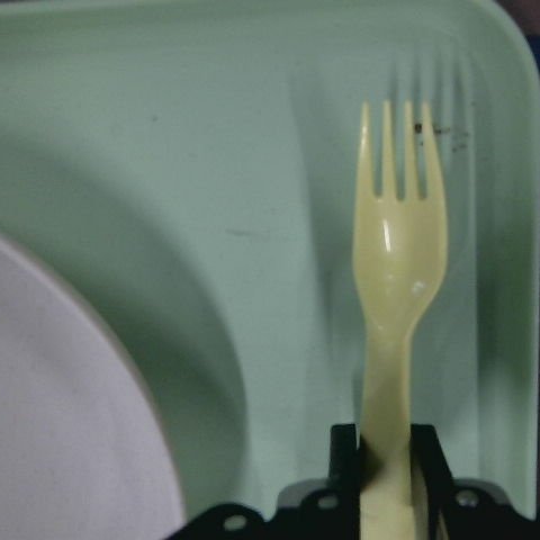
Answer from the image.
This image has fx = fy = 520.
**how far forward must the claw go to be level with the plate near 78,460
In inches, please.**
0.4 inches

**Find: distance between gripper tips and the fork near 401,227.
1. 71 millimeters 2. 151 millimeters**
1

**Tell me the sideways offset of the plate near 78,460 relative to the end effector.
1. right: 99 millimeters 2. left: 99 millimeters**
2

